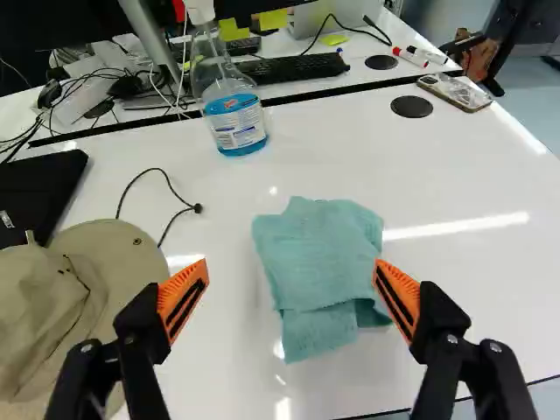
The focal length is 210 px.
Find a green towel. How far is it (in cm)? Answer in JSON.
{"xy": [325, 263], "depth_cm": 22.7}
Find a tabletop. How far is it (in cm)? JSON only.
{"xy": [472, 166], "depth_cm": 37.0}
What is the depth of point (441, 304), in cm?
11.3
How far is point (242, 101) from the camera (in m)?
0.36
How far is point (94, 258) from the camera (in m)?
0.32
